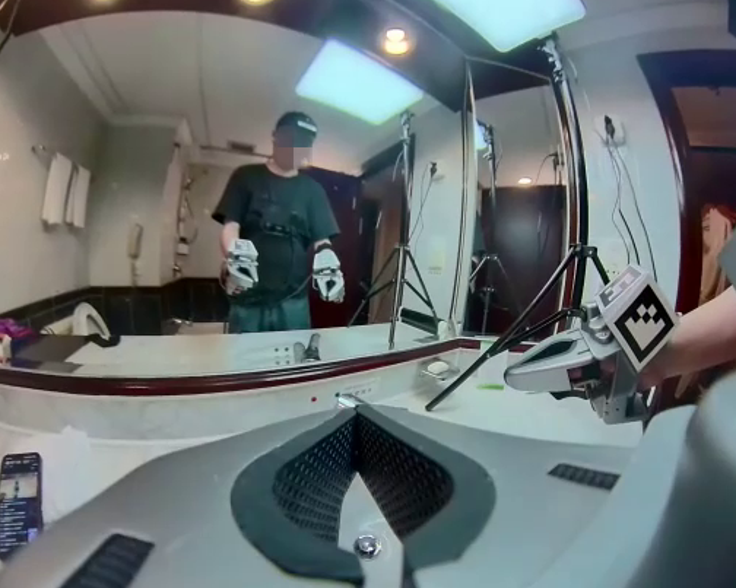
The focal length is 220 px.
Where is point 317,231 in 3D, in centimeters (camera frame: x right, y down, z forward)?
(-22.8, -28.7, 96.4)

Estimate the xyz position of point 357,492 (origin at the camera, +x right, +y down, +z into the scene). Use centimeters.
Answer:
(-1.3, 30.3, 26.7)

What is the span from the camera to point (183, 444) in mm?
269

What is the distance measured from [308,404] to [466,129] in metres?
1.36

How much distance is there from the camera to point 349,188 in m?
1.86

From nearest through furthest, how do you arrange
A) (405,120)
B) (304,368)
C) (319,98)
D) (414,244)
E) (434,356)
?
(304,368) → (434,356) → (319,98) → (405,120) → (414,244)

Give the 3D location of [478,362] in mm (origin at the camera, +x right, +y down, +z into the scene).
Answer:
(246, 152, 453)

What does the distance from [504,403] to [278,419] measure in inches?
22.71

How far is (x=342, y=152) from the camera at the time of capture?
1.74 meters

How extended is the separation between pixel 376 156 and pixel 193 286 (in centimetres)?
205.8

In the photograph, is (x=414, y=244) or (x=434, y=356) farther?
(x=414, y=244)

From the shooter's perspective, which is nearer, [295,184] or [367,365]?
[367,365]

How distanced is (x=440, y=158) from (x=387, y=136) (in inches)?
27.95

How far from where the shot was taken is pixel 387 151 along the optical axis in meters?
1.67

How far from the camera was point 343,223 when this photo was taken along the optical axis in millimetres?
1878

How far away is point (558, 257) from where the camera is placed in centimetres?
72.0

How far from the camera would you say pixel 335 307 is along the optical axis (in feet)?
5.63

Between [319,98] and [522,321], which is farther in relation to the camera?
[319,98]

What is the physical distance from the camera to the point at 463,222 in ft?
3.23

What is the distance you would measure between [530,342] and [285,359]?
2.761 feet

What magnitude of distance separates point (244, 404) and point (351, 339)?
65.5 cm

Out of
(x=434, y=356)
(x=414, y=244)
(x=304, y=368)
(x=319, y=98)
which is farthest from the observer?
(x=414, y=244)

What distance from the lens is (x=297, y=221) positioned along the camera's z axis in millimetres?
888
